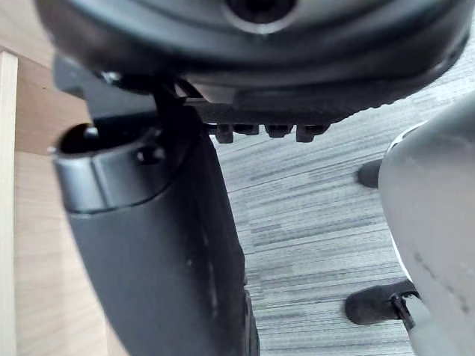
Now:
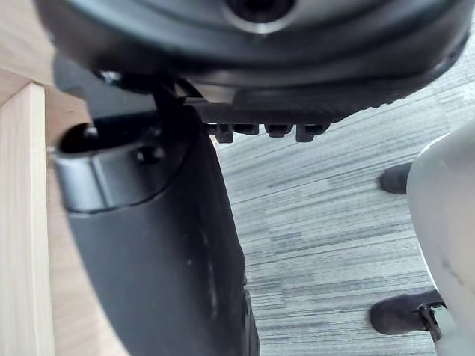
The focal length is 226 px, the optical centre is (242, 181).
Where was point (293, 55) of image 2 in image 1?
on the gripper
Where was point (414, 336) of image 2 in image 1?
[386, 325]
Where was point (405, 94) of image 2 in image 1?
on the gripper
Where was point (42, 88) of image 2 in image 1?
[15, 58]
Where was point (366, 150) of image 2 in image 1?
[346, 145]
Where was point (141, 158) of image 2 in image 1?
on the gripper
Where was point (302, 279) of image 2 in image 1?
[281, 270]
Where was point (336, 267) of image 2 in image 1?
[314, 258]
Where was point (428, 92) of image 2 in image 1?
hidden
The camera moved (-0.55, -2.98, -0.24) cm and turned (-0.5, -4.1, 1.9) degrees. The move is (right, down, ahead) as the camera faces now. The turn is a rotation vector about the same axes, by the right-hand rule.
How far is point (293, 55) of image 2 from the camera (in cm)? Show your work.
Same point in image 1: it moves with the camera, so can't triangulate
Depth by eye ≈ 4.7 cm
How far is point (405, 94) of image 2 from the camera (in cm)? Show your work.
Same point in image 1: it moves with the camera, so can't triangulate
Depth by eye ≈ 6.5 cm
